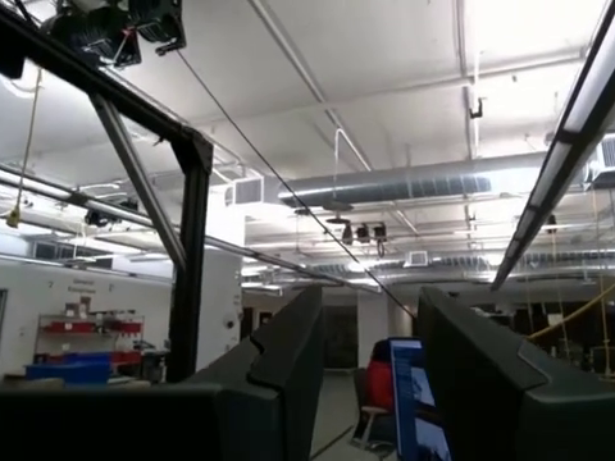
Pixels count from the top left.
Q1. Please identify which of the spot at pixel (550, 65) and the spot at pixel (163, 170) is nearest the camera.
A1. the spot at pixel (550, 65)

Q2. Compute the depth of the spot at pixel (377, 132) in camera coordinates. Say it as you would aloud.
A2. three hundred fifty-three centimetres

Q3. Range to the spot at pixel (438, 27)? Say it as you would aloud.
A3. two hundred forty-one centimetres

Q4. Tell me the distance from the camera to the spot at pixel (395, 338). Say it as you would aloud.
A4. one hundred forty-nine centimetres

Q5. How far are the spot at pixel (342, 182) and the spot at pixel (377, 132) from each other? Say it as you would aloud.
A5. fifty-six centimetres

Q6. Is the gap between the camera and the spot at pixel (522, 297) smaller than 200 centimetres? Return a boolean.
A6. false

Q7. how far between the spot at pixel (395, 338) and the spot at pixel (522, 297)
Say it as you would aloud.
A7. four hundred forty-four centimetres

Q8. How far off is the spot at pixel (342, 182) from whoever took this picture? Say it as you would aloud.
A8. three hundred eighty centimetres

